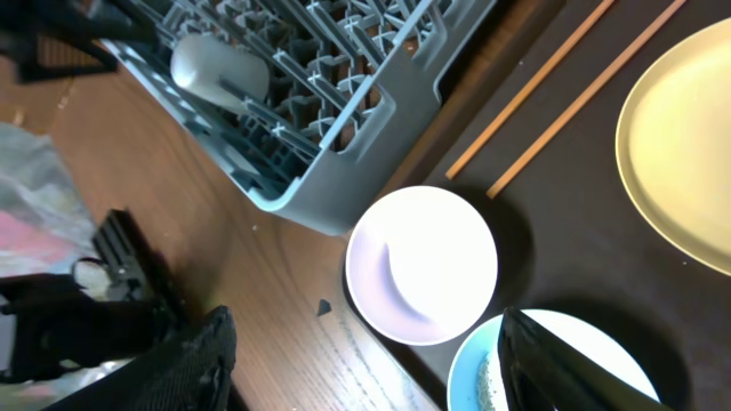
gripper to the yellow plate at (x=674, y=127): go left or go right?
Right
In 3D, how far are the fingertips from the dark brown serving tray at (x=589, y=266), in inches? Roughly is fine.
10 inches
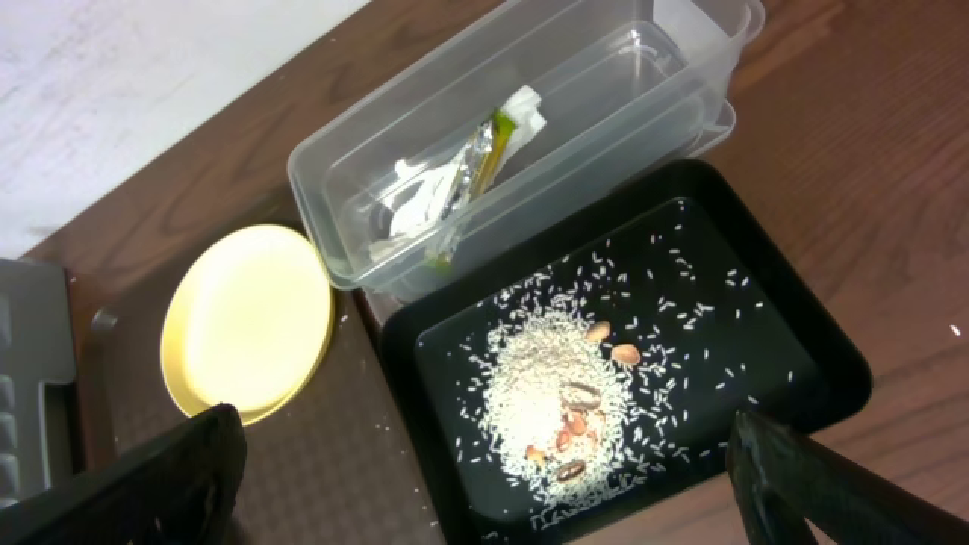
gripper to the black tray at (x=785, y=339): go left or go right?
Right
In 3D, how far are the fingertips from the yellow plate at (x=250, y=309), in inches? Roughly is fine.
17 inches
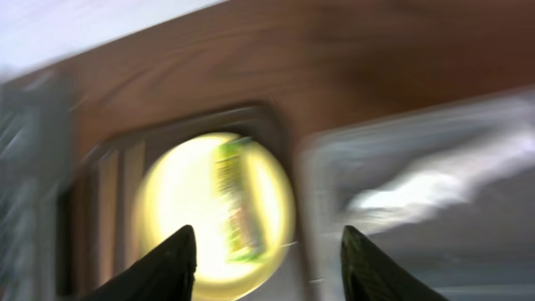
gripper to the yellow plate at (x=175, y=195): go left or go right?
Left
